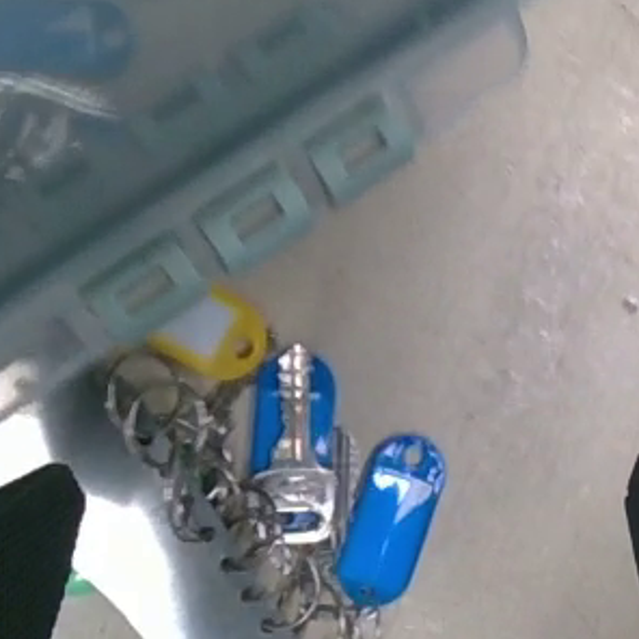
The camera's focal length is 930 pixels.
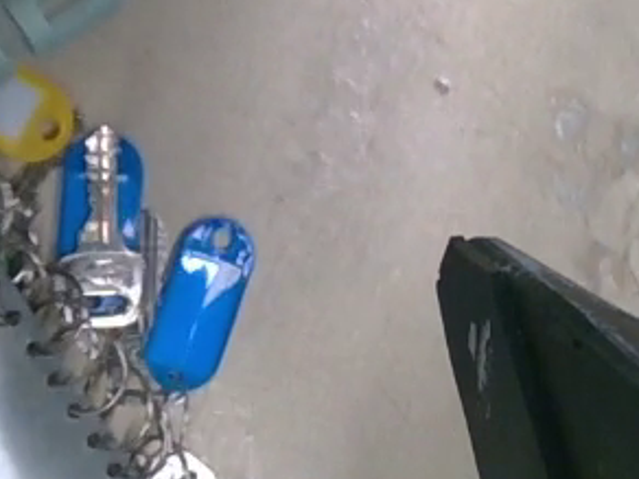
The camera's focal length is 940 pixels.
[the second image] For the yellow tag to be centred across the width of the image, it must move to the right.
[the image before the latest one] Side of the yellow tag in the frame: left.
